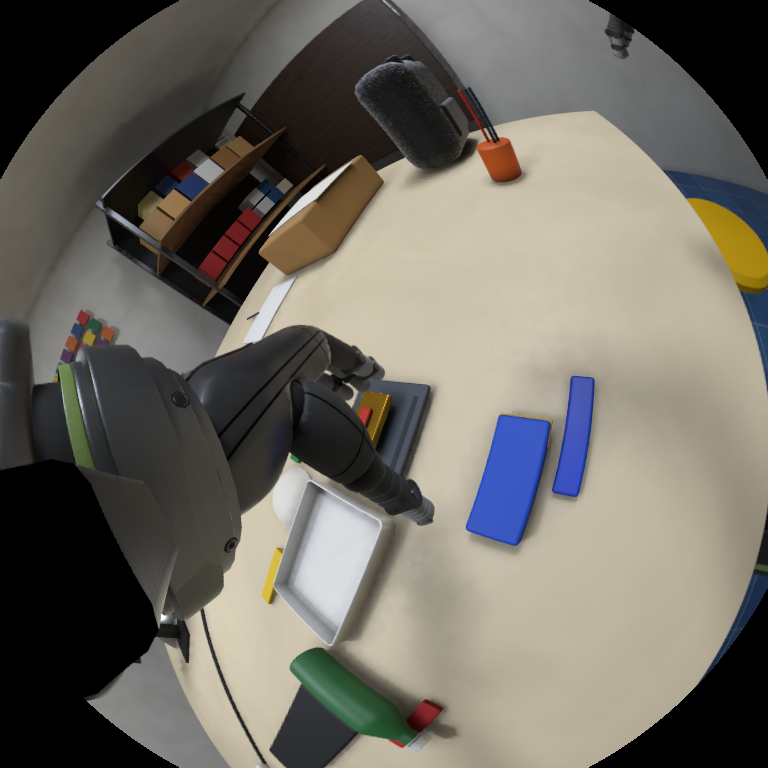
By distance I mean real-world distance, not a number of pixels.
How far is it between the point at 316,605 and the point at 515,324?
0.518m

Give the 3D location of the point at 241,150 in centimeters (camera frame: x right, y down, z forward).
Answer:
(-129.9, -212.8, 145.2)

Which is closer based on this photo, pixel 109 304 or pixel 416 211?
pixel 416 211

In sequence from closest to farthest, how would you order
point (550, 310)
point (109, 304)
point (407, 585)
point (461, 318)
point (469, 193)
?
point (407, 585) < point (550, 310) < point (461, 318) < point (469, 193) < point (109, 304)

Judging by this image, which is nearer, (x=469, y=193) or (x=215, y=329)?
(x=469, y=193)

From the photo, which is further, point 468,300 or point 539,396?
point 468,300

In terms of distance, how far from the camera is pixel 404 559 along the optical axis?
27.4 centimetres

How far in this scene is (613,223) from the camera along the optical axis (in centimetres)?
26.1

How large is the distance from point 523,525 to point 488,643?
0.496ft

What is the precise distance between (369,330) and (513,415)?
32.8 cm

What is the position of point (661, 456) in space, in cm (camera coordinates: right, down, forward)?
(28.1, 7.3, 15.0)

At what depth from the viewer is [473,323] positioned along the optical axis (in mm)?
365

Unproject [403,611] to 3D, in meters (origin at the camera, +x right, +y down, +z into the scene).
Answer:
(0.024, 0.282, 0.238)

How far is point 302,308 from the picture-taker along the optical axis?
2.486 feet

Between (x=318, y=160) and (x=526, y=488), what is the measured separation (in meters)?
2.976

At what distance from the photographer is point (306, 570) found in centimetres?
34.2

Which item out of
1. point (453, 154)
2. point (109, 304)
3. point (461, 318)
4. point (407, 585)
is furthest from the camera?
point (109, 304)

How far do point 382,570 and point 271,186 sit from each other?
118.91 inches

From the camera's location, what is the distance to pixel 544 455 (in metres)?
0.217

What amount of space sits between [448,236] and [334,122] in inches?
88.54

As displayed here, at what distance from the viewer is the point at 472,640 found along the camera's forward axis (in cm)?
17.8

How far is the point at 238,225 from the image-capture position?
1.670 m

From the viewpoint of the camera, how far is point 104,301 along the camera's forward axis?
1.444 m
